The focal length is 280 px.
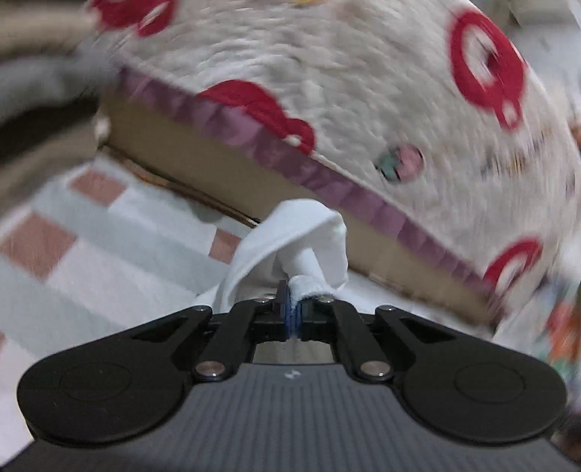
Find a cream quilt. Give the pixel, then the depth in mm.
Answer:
(363, 83), 338 mm

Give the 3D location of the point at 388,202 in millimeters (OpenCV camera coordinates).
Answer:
(149, -50, 415)

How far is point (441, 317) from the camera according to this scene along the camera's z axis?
516 mm

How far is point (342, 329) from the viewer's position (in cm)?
8.3

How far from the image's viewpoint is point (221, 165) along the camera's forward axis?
1.269ft

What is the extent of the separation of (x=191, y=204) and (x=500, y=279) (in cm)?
62.5

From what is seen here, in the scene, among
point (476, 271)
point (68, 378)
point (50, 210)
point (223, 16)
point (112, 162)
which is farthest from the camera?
point (476, 271)

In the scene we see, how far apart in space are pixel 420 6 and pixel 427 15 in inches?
0.70

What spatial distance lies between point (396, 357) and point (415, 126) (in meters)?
0.38

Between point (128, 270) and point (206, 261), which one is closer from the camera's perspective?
point (128, 270)

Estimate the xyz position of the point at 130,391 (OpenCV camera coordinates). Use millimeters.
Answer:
(-35, 34, 48)

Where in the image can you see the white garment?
(296, 234)

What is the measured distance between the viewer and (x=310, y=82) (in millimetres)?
329

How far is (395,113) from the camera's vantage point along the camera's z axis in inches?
14.08

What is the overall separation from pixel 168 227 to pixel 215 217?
83mm

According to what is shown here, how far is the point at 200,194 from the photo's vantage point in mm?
404

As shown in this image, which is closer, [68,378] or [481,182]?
[68,378]

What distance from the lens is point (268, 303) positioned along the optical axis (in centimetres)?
10.9

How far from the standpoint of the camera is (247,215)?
1.394ft
